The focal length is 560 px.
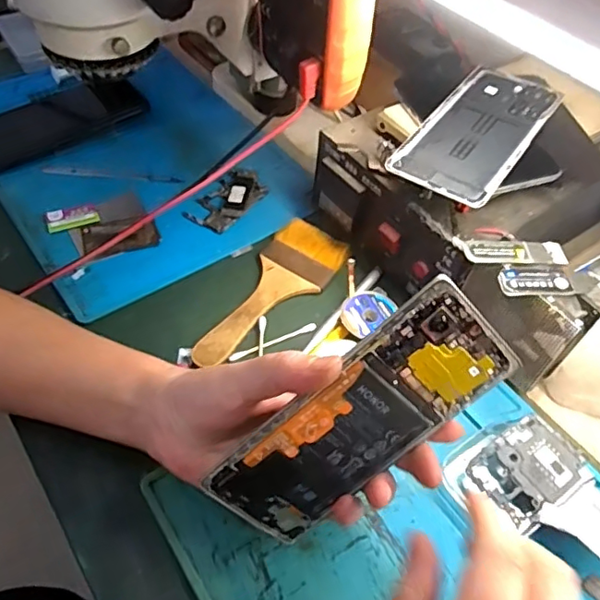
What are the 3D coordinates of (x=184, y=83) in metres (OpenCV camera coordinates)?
(-0.128, -0.239, 0.615)

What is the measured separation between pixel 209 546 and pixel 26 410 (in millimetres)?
139

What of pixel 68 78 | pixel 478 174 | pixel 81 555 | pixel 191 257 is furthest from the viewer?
pixel 68 78

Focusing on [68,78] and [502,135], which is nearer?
[502,135]

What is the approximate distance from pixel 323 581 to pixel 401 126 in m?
0.328

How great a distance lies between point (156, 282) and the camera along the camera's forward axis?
17.67 inches

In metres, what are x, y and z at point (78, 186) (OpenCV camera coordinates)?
(-0.204, -0.105, 0.511)

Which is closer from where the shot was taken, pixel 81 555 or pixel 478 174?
pixel 81 555

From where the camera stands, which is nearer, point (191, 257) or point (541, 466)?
point (541, 466)

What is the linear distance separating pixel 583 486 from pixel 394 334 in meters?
0.177

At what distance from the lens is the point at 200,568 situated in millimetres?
317

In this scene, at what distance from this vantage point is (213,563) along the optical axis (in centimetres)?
31.8

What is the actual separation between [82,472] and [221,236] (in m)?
0.221

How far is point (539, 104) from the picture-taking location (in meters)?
0.426

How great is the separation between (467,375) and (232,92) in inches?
17.62

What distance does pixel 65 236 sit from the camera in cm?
47.5

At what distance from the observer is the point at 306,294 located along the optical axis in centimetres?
44.7

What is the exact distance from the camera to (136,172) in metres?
0.525

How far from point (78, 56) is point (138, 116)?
0.522 feet

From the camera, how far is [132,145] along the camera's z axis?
553 millimetres

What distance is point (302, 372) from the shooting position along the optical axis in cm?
25.7

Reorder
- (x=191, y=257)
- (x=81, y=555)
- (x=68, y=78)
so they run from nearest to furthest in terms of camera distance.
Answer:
(x=81, y=555), (x=191, y=257), (x=68, y=78)

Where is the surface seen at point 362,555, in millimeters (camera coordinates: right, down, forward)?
(36, 149, 326)
